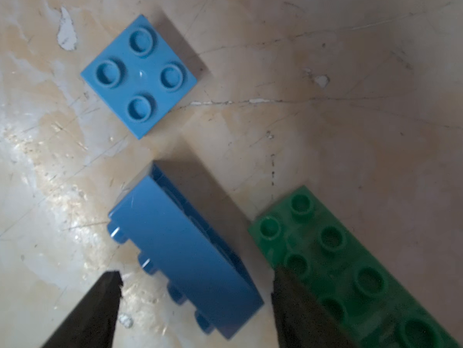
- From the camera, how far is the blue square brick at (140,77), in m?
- 0.099 m
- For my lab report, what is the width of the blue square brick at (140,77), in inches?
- 1.2 in
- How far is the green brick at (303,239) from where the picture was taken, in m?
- 0.104 m
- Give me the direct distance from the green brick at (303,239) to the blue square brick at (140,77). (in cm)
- 8.7 cm
